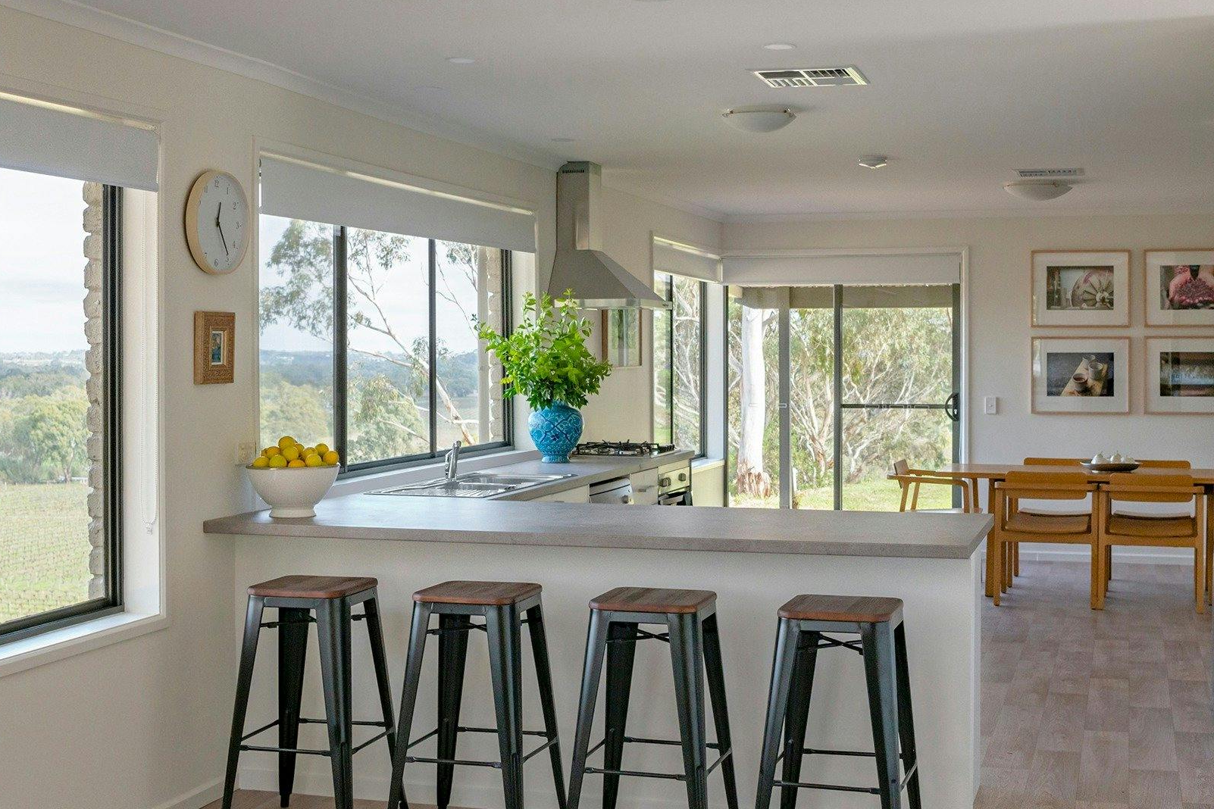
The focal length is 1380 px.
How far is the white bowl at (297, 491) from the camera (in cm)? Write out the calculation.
Edge pixels: (247, 473), (338, 471)
Physical size ~ 28.7 cm
Size in the image = sqrt((338 - 247)**2 + (473 - 471)**2) = 91 px
Distance from the camera = focal length * physical size / size in the image = 1380 * 28.7 / 91 = 435.2 cm
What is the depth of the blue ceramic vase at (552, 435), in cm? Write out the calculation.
Edge pixels: (555, 400), (555, 463)
Physical size ~ 29.2 cm
Size in the image = 463 - 400 = 63 px
Distance from the camera = focal length * physical size / size in the image = 1380 * 29.2 / 63 = 639.6 cm
